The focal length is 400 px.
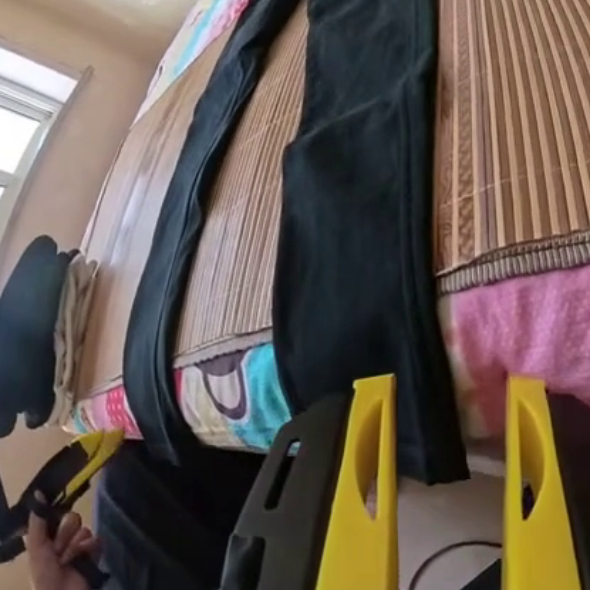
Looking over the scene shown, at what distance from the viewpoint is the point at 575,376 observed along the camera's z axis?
0.130 m

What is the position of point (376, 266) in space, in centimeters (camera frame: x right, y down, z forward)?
(4.2, -1.5, 20.9)

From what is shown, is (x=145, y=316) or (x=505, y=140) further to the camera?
(x=145, y=316)

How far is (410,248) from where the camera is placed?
0.195 m

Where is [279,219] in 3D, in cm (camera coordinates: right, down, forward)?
(-1.3, -5.8, 31.6)

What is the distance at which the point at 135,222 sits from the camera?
0.785 m

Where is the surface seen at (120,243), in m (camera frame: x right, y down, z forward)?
(-0.371, -0.117, 0.842)

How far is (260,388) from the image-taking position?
274mm

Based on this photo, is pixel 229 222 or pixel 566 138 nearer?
pixel 566 138

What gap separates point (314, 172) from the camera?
0.938ft

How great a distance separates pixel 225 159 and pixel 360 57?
7.46 inches

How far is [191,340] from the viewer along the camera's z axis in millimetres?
375

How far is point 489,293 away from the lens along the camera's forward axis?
0.523 ft

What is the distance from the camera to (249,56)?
50.8 centimetres

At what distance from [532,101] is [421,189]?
0.077 meters

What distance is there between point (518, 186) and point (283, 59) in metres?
0.396

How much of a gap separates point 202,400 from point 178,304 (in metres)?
0.114

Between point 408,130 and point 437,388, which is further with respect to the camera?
point 408,130

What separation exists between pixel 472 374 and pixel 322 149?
20.1 centimetres

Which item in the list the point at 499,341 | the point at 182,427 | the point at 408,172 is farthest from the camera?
the point at 182,427

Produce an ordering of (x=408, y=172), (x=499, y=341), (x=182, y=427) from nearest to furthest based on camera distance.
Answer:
(x=499, y=341)
(x=408, y=172)
(x=182, y=427)

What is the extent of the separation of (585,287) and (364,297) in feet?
0.359

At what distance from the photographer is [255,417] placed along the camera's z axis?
0.922ft
